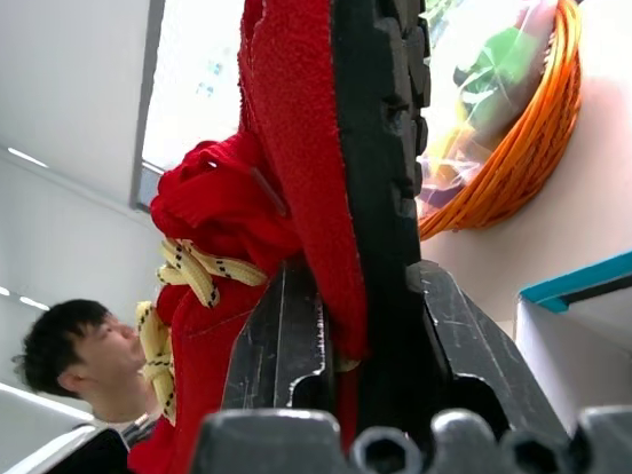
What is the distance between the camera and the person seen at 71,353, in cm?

Approx. 85.9 cm.

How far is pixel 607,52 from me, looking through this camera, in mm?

Approx. 419 mm.

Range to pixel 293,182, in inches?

Approx. 2.7 in.

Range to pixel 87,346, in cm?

Approx. 86.4 cm.

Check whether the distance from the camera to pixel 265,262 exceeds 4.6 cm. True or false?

True.

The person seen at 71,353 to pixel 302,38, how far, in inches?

Approx. 37.6 in.

